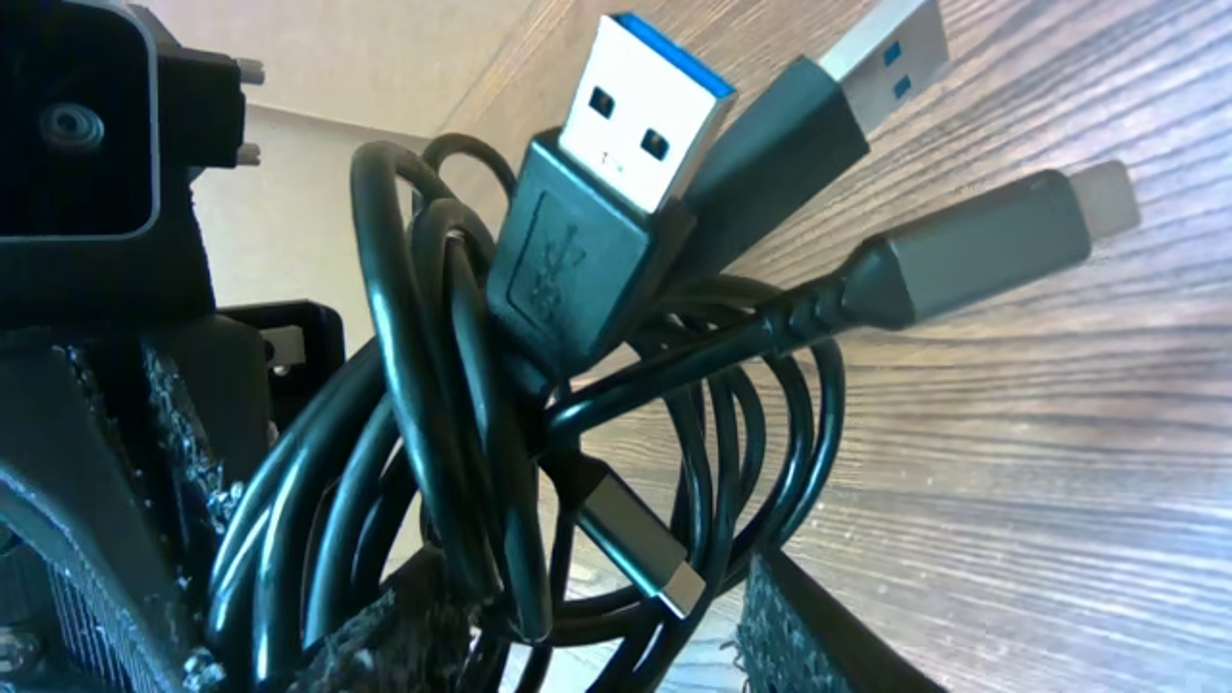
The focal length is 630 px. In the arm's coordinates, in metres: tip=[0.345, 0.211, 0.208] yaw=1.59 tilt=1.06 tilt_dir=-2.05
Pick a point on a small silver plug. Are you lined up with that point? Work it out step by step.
Small silver plug: at (645, 549)
Where the gripper would land if lowered straight down: (609, 572)
Error right in the image ≈ -0.009 m, ignoring height (the point only appears right of the landing spot because of the viewpoint)
Error up in the image ≈ -0.002 m
Image right, in the arm's axes = (cos(yaw), sin(yaw)) = (cos(1.59), sin(1.59)) = (-0.019, 1.000)
Image up, in the arm's axes = (-sin(yaw), cos(yaw)) = (-1.000, -0.019)
Move = error right × image right + error up × image up = -0.009 × (-0.019, 1.000) + (-0.002) × (-1.000, -0.019) = (0.002, -0.009) m
Goal = tip + move = (0.345, 0.211) + (0.002, -0.009) = (0.347, 0.202) m
Distance to move = √(0.002² + (-0.009)²) = 0.009 m
Lined up (within 0.02 m)? 0.009 < 0.02, so yes
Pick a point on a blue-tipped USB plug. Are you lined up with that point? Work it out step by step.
Blue-tipped USB plug: at (626, 116)
Where the gripper would land if lowered straight down: (609, 572)
Error right in the image ≈ 0.018 m
Error up in the image ≈ 0.062 m
Image right, in the arm's axes = (cos(yaw), sin(yaw)) = (cos(1.59), sin(1.59)) = (-0.019, 1.000)
Image up, in the arm's axes = (-sin(yaw), cos(yaw)) = (-1.000, -0.019)
Move = error right × image right + error up × image up = 0.018 × (-0.019, 1.000) + 0.062 × (-1.000, -0.019) = (-0.062, 0.017) m
Goal = tip + move = (0.345, 0.211) + (-0.062, 0.017) = (0.283, 0.228) m
Distance to move = √((-0.062)² + 0.017²) = 0.064 m
Lined up (within 0.02 m)? 0.064 ≥ 0.02, so no
